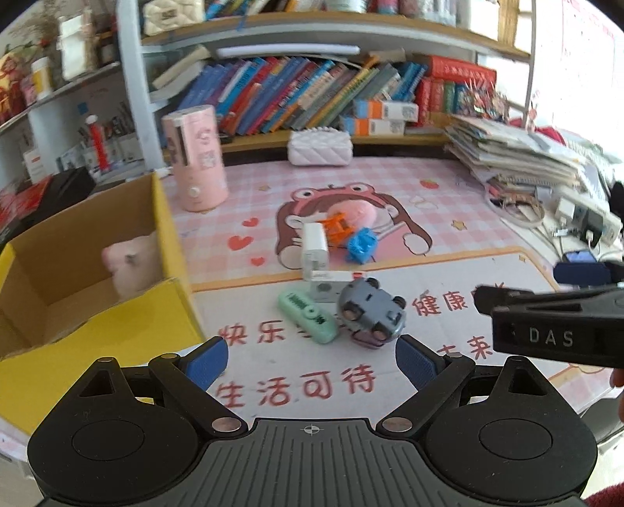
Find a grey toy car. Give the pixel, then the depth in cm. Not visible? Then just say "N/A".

(371, 310), 23.3 cm

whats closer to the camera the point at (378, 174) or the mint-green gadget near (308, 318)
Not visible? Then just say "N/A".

The mint-green gadget near (308, 318)

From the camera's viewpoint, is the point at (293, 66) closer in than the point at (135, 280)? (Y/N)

N

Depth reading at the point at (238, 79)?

53.9 cm

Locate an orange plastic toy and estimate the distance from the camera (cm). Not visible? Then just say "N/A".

(337, 226), 32.5 cm

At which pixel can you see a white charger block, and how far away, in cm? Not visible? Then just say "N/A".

(314, 250), 29.5 cm

